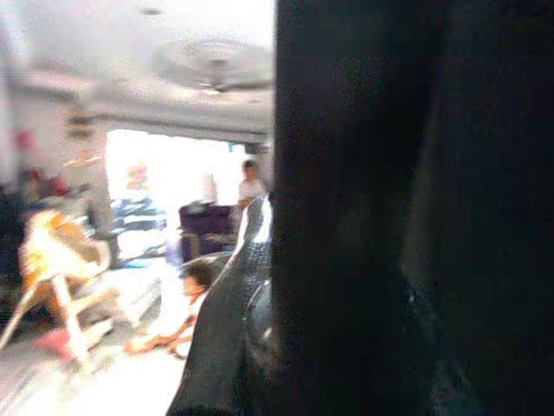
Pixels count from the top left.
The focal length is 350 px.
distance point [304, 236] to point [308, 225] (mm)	2
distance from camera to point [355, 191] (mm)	58
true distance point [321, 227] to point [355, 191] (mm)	8
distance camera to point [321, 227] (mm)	60
